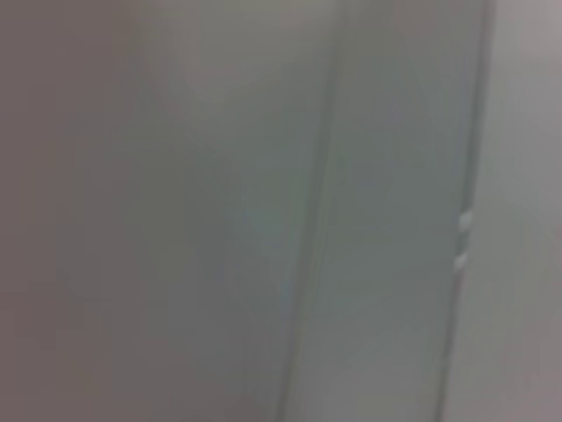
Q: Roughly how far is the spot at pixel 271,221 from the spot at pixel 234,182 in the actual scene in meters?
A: 0.067
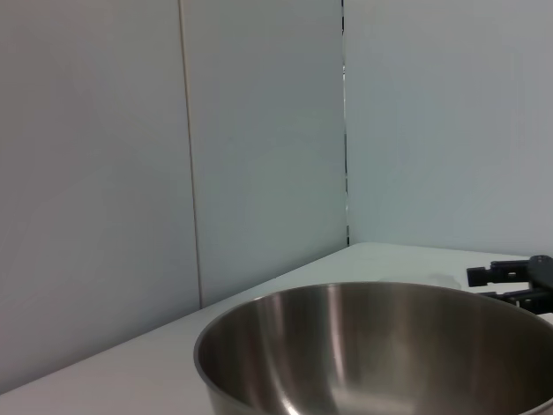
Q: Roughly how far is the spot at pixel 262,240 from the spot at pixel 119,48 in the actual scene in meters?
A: 0.333
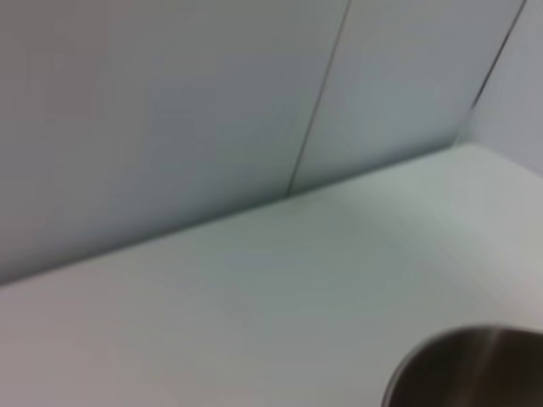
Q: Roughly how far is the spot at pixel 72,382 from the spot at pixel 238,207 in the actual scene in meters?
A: 0.237
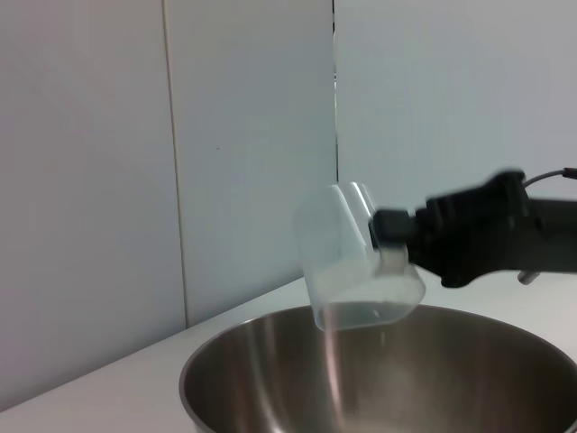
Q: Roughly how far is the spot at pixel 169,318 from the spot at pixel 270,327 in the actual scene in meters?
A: 0.282
